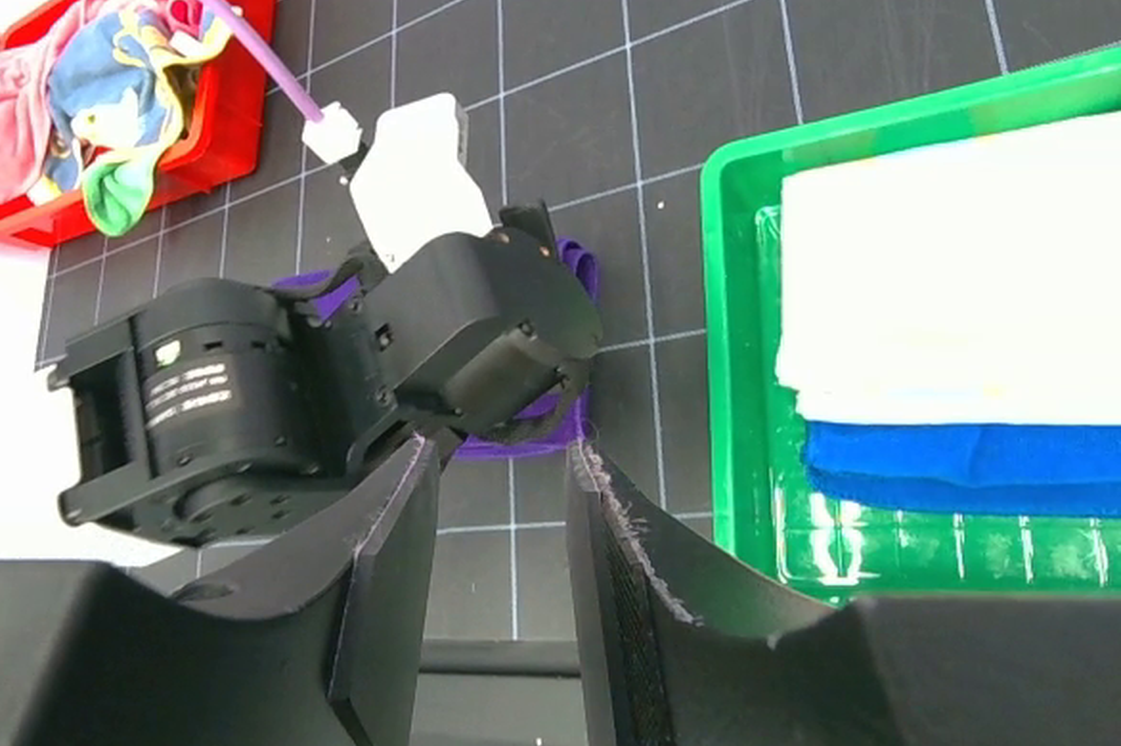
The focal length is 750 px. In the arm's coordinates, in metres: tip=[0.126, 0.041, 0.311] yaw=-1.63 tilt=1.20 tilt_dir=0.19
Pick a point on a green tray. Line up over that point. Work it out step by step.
Green tray: at (835, 549)
Spot straight below the gripper: (808, 524)
Gap right in the picture ≈ 0.012 m
Gap up in the picture ≈ -0.012 m
Picture right, in the arm's axes = (cos(yaw), sin(yaw)) = (cos(-1.63), sin(-1.63)) = (-0.059, -0.998)
Picture up, in the arm's axes = (-sin(yaw), cos(yaw)) = (0.998, -0.059)
Move = gap right * picture right + gap up * picture up = 0.012 * (-0.059, -0.998) + (-0.012) * (0.998, -0.059) = (-0.013, -0.011) m
New position = tip + move = (0.126, 0.041) + (-0.013, -0.011) = (0.113, 0.030) m
Distance to move = sqrt((-0.013)^2 + (-0.011)^2) = 0.017 m
Lined up before the move (within 0.02 m)? 0.017 < 0.02, so yes
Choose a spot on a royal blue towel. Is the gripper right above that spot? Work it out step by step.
Royal blue towel: at (999, 469)
Spot straight below the gripper: (808, 524)
Gap right in the picture ≈ 0.090 m
Gap up in the picture ≈ 0.022 m
Picture right, in the arm's axes = (cos(yaw), sin(yaw)) = (cos(-1.63), sin(-1.63)) = (-0.059, -0.998)
Picture up, in the arm's axes = (-sin(yaw), cos(yaw)) = (0.998, -0.059)
Move = gap right * picture right + gap up * picture up = 0.090 * (-0.059, -0.998) + 0.022 * (0.998, -0.059) = (0.017, -0.091) m
New position = tip + move = (0.126, 0.041) + (0.017, -0.091) = (0.143, -0.050) m
Distance to move = sqrt(0.017^2 + (-0.091)^2) = 0.093 m
Lined up (within 0.02 m)? 0.093 >= 0.02, so no
